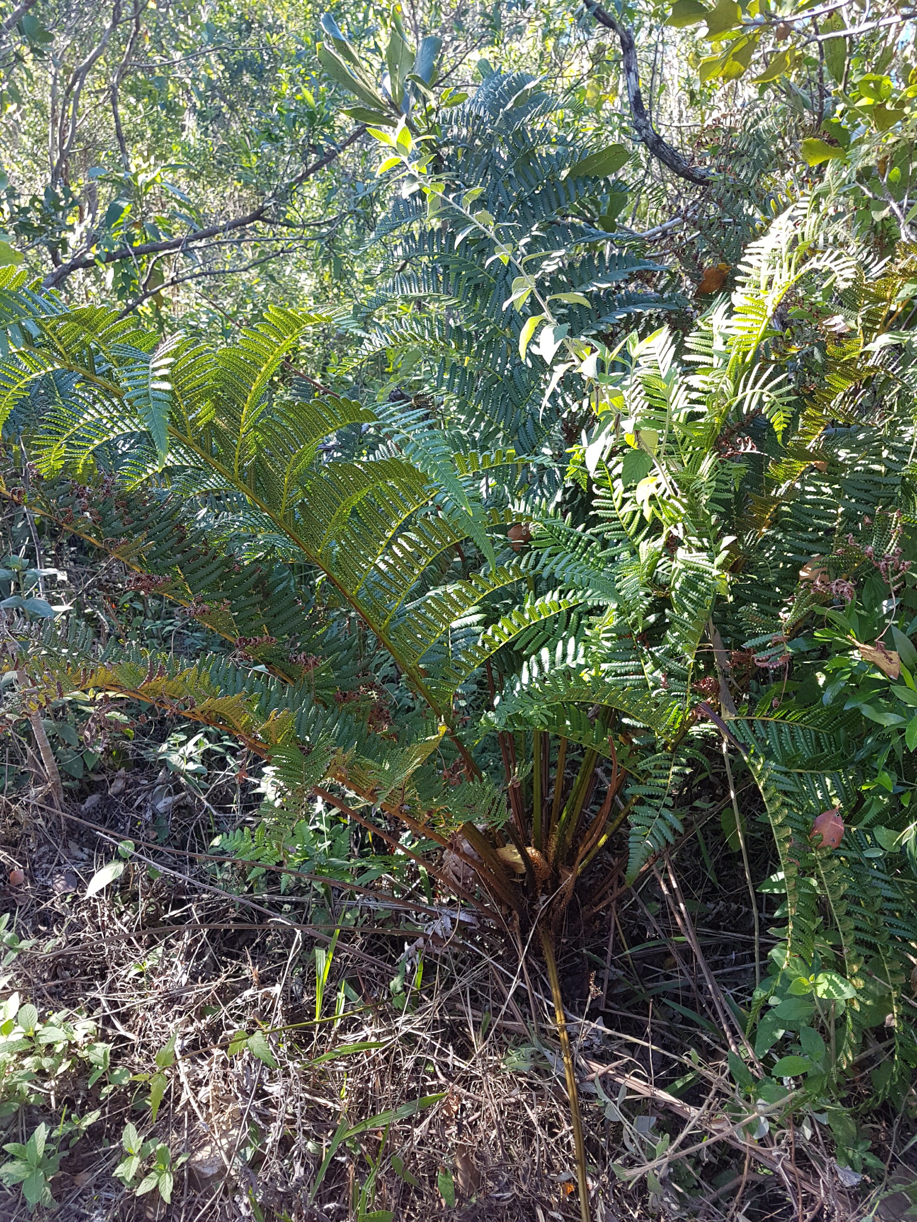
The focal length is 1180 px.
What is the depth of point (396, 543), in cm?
157.8
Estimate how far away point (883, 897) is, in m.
1.43
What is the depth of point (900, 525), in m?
1.47
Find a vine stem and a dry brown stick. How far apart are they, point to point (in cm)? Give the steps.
Vine stem: pixel (747, 868), depth ≈ 150.6 cm
Dry brown stick: pixel (263, 868), depth ≈ 177.5 cm
Offset in the image plane ≈ 66.5 cm
Depth offset = 177.5 - 150.6 = 26.9 cm
Straight-line distance = sqrt(offset in the image plane^2 + depth offset^2) = sqrt(66.5^2 + 26.9^2) = 71.7 cm
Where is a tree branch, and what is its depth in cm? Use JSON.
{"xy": [196, 235], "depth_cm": 282.1}
